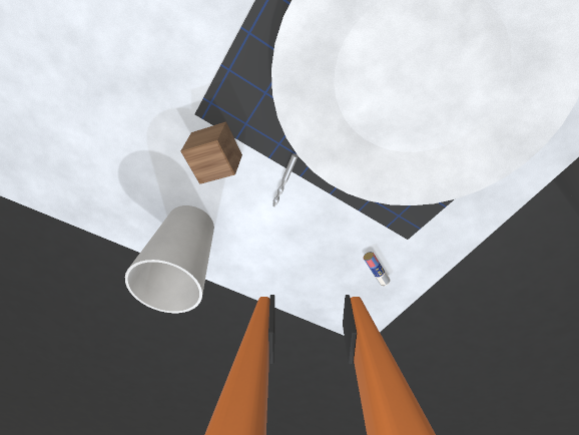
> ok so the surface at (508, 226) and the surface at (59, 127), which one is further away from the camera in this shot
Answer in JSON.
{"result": "surface at (508, 226)"}
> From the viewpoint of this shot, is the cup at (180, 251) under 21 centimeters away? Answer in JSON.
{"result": false}
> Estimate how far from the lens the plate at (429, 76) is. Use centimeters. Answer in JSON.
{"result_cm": 38.3}
